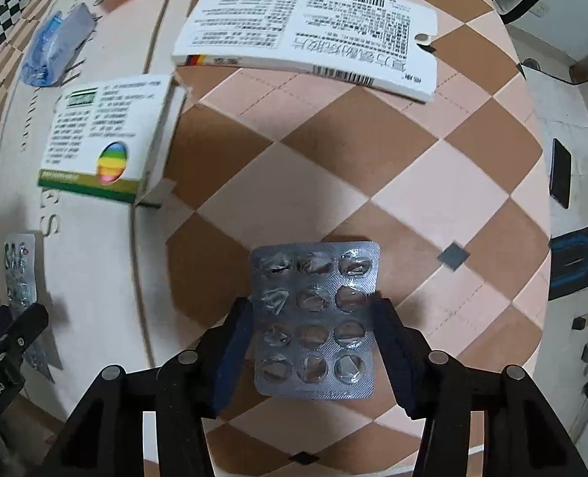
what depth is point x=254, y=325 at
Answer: 12.1 centimetres
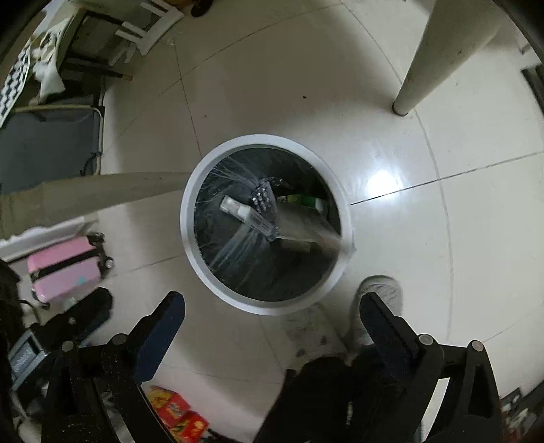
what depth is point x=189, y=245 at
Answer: 28.9 centimetres
